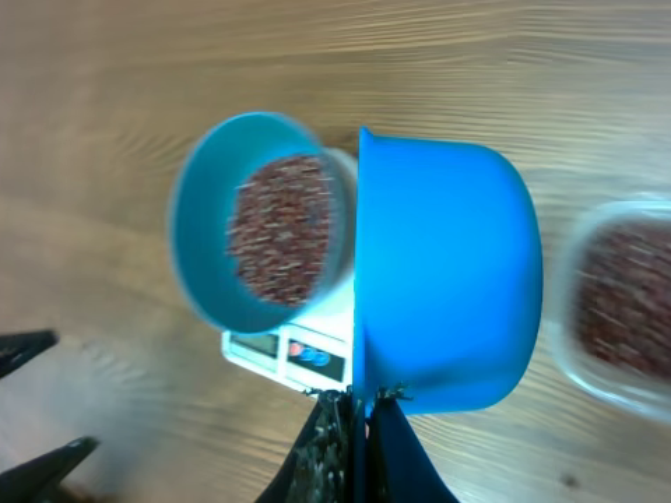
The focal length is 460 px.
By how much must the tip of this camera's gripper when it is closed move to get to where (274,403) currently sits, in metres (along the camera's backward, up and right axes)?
(-0.360, -0.116, -0.066)

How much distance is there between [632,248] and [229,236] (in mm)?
320

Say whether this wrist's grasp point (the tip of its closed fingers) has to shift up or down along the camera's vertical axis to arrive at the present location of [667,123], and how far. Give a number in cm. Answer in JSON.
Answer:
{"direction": "up", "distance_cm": 12.0}

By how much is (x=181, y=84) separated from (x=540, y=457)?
1.744 ft

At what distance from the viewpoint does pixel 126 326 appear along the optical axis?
584 millimetres

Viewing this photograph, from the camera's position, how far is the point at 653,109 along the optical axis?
290mm

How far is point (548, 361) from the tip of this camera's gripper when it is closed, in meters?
0.28

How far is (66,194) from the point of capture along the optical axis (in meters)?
0.67

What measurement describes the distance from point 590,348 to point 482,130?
0.594ft

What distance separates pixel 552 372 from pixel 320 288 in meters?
0.18

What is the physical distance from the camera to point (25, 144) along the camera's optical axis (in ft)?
2.41

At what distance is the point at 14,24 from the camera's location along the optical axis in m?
0.77

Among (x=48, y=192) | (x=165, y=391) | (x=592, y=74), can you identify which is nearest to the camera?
(x=592, y=74)

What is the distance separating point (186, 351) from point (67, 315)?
243 mm

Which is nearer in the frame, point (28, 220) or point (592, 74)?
point (592, 74)

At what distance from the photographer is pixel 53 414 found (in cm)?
66.4

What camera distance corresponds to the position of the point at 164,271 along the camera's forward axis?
1.802ft

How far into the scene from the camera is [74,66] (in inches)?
26.46

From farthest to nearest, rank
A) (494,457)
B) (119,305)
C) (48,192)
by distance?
(48,192), (119,305), (494,457)

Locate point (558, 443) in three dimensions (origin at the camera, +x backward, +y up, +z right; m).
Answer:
(-0.315, -0.139, 0.161)

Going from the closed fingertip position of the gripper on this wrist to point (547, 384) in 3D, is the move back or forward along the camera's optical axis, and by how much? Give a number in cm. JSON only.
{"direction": "forward", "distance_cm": 22.6}

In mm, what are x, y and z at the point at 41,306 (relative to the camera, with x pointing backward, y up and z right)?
(-692, -81, -428)

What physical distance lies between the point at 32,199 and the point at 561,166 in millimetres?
738

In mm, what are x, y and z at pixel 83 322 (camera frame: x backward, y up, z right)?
(-634, -95, -338)

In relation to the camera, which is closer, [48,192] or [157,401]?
[157,401]

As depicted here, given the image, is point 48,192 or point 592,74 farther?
point 48,192

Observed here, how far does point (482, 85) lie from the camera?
354 mm
